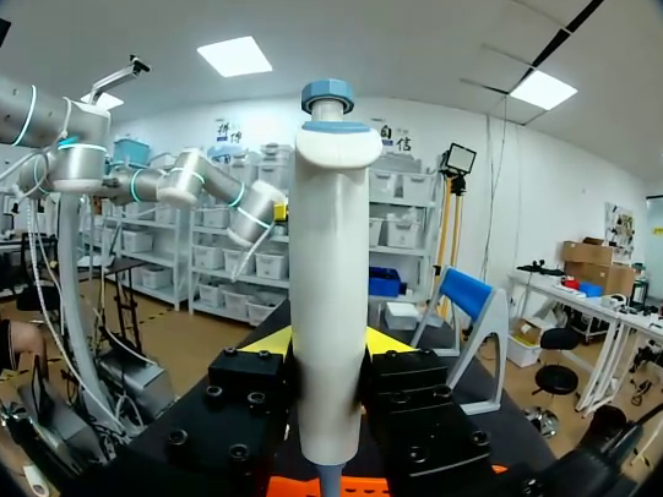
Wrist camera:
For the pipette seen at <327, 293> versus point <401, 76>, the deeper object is point <401, 76>.
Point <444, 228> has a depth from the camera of 198 cm.
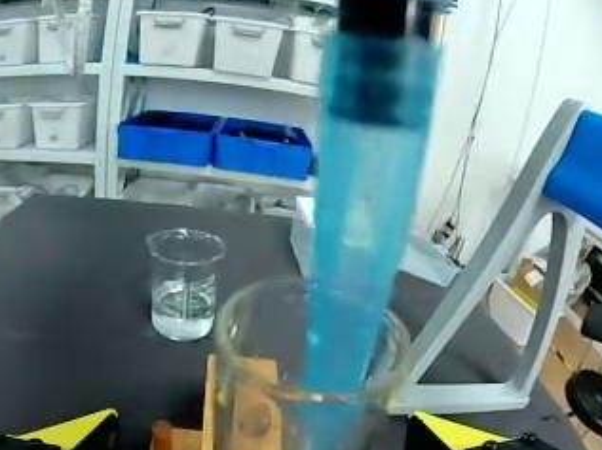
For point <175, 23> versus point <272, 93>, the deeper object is point <272, 93>.
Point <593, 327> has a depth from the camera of 107 cm.
